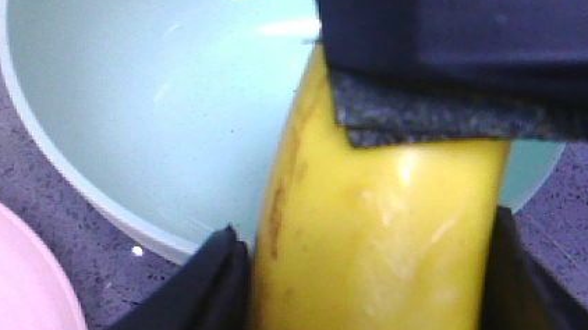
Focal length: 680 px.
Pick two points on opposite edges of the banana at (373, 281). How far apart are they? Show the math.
True span ≈ 3.7 cm
Edge pixels: (254, 268), (481, 294)
Apparent span = √((481 - 254)² + (294 - 268)²) = 228 px
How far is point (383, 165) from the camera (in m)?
0.101
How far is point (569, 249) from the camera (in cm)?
31.6
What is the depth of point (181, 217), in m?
0.255
